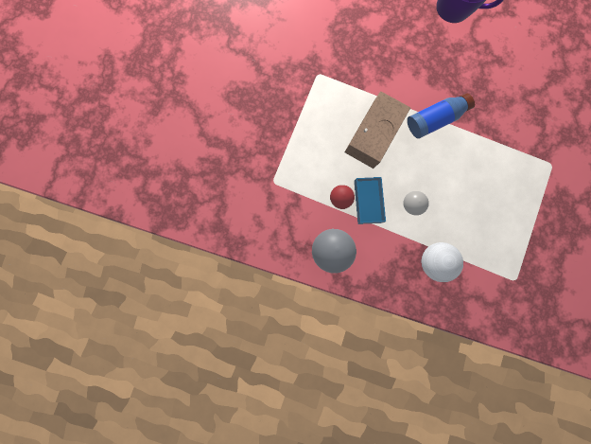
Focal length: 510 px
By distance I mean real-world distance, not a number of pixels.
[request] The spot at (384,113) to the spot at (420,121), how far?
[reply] About 6.6 cm
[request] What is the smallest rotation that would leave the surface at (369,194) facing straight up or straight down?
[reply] About 0 deg
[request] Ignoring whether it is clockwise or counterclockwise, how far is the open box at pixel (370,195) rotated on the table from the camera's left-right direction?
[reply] About 86 deg
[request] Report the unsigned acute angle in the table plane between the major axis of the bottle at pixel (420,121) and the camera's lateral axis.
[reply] About 27 deg
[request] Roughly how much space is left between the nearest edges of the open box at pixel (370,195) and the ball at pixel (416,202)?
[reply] About 3.5 cm
